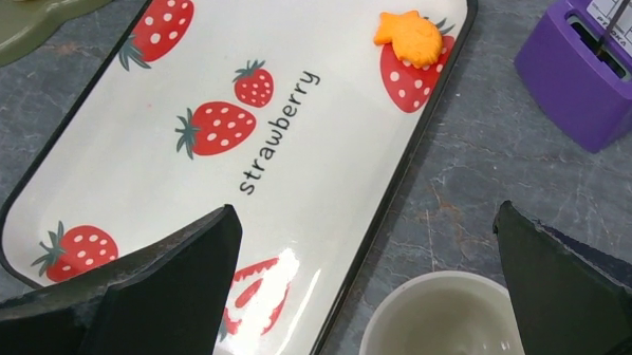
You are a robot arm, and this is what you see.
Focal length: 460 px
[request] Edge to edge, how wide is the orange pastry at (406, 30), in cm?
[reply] 3.5
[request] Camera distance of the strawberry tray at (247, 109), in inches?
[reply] 14.1
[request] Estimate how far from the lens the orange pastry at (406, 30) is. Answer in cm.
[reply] 34.6
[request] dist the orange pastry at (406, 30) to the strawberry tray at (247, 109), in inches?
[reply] 5.4
